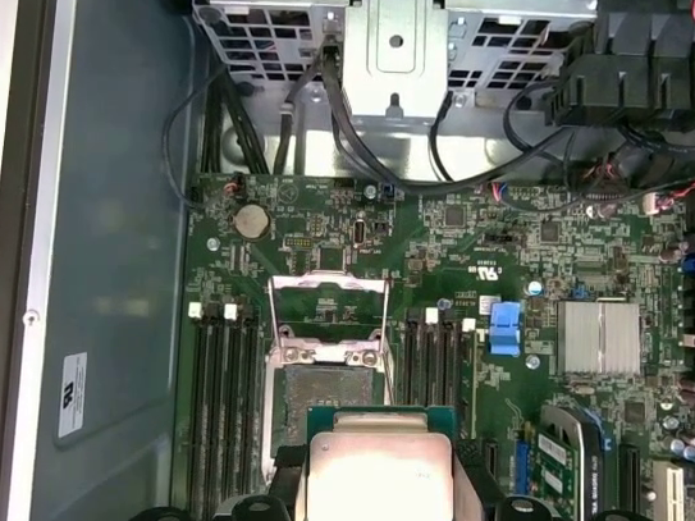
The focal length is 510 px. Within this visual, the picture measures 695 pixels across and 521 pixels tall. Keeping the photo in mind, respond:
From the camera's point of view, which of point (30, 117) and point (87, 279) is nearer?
point (30, 117)

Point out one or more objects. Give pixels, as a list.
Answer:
- cpu cover [329, 283]

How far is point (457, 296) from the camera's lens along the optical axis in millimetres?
305

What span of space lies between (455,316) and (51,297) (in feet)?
0.665

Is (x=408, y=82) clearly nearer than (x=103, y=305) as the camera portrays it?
No

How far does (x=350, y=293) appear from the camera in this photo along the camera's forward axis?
0.306 metres

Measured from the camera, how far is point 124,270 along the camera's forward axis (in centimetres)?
23.0

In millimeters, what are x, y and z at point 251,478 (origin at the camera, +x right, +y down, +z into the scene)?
(-56, 127, 296)

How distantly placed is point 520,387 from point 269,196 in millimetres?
189

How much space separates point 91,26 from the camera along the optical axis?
18.1 centimetres

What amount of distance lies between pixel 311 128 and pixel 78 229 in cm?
18.1

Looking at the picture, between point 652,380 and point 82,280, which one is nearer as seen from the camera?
point 82,280

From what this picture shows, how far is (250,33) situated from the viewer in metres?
0.268

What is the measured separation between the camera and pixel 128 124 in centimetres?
22.5

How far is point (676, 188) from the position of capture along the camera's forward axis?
305 mm

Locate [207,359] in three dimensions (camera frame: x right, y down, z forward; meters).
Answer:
(-0.083, 0.058, 0.301)

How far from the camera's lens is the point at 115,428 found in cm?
23.1

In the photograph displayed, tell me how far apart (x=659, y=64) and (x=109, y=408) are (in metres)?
0.300
